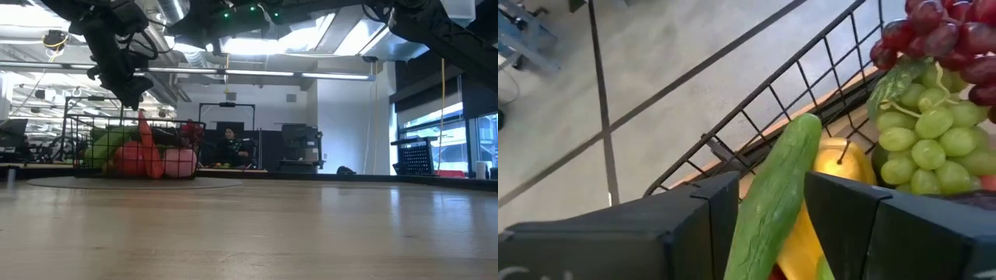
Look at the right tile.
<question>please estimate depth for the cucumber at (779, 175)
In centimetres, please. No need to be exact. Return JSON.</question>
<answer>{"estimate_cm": 18}</answer>
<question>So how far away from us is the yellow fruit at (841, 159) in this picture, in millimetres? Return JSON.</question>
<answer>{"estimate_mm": 196}</answer>
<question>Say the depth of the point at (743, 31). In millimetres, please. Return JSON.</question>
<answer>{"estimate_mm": 1735}</answer>
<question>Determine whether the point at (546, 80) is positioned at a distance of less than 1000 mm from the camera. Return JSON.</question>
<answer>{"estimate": false}</answer>
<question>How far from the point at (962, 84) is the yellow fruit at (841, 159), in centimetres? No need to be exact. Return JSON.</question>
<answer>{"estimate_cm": 9}</answer>
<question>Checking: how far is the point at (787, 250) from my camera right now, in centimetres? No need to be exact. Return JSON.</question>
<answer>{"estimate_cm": 21}</answer>
